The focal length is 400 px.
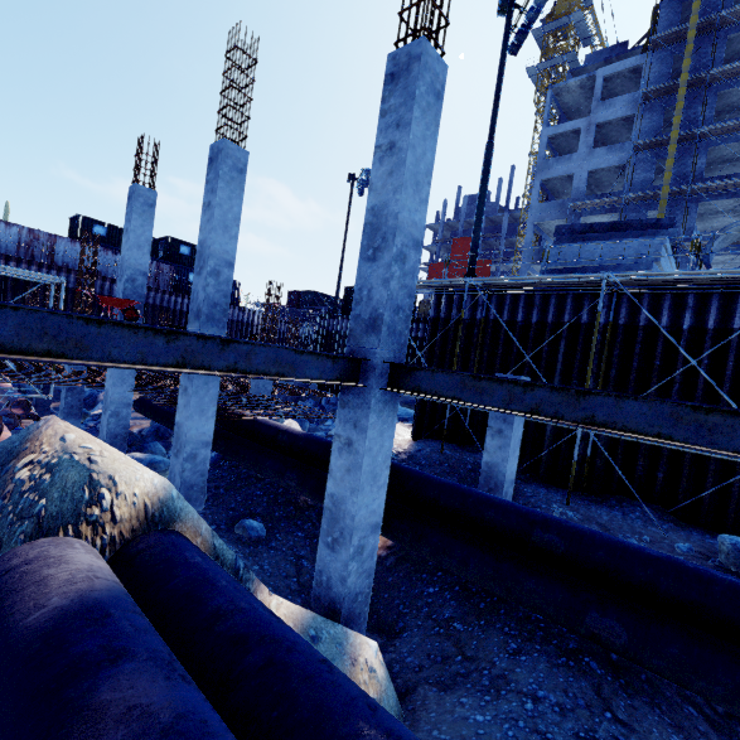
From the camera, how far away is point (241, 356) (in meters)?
4.10

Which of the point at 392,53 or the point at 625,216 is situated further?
the point at 625,216

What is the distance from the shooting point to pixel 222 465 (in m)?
13.1

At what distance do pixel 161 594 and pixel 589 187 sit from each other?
46.3 meters

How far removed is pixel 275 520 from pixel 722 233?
13.9 m

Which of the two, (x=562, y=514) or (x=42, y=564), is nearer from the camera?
(x=42, y=564)

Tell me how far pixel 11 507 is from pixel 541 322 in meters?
13.5

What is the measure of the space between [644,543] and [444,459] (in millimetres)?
5655

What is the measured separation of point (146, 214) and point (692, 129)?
120ft

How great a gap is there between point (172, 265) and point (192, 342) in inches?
1365

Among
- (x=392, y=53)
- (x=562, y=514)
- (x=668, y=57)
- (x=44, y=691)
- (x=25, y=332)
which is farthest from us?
(x=668, y=57)

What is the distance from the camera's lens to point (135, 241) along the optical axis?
11.9 meters

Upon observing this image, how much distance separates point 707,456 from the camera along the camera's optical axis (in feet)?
33.6

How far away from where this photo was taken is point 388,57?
5.59m

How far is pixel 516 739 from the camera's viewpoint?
14.5ft

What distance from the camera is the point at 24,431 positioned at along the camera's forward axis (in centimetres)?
475

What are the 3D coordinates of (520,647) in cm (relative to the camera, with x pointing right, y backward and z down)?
(217, -573, 402)

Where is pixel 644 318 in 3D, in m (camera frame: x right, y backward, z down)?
(7.72, -11.35, -1.43)

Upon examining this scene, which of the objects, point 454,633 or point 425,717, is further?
point 454,633

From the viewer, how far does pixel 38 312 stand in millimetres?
2879

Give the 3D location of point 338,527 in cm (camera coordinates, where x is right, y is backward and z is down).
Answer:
(-43, -548, 217)

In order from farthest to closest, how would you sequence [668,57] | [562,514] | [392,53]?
[668,57] > [562,514] > [392,53]

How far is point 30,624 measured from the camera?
245cm
